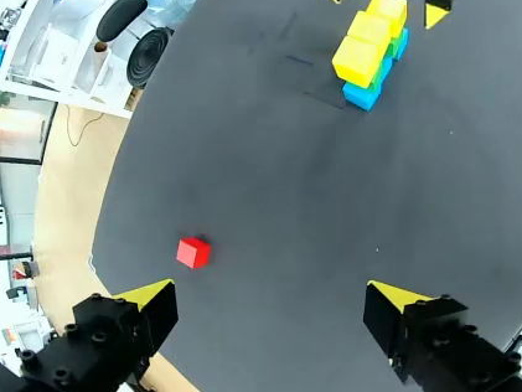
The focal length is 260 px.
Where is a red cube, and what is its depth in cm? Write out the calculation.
Position in the image: (191, 251)
Edges: (179, 245), (207, 259)
Apparent size = √((207 − 179)² + (259 − 245)²) = 31 px
Physical size ≈ 4.1 cm
Distance = focal length × physical size / apparent size = 260 × 4.1 / 31 = 34.4 cm
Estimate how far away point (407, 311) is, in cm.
6.5
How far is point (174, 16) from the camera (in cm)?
103.1
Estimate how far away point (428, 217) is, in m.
0.235
